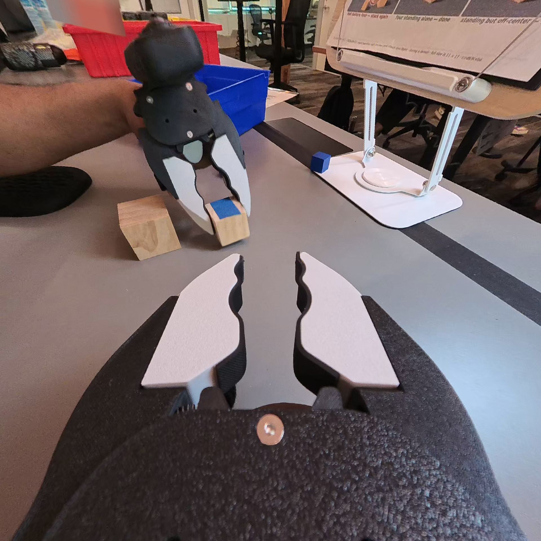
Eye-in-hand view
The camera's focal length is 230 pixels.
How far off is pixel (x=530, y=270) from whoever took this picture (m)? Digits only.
0.273

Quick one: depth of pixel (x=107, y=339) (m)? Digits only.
0.212

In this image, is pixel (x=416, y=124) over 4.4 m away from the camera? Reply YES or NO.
NO

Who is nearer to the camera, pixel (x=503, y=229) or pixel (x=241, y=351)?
pixel (x=241, y=351)

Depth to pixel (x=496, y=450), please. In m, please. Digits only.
0.161

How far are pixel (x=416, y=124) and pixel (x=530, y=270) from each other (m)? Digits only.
2.567

